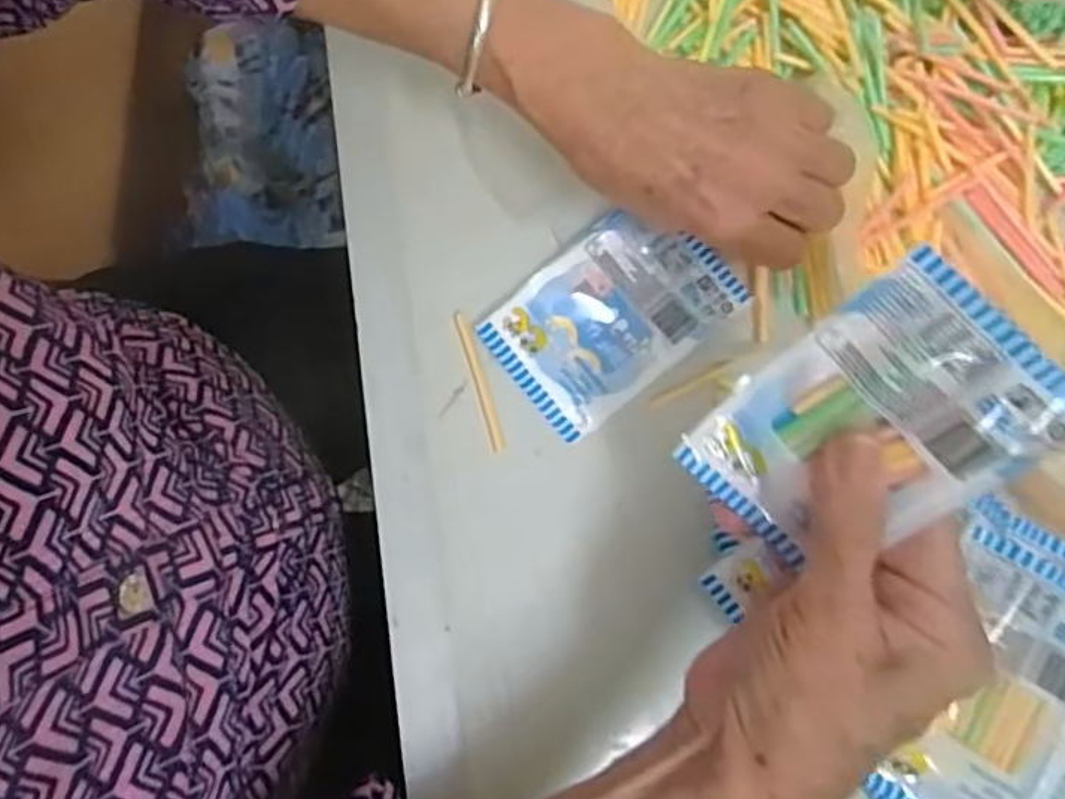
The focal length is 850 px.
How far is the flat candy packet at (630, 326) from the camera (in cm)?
38.1
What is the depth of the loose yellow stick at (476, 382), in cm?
37.9
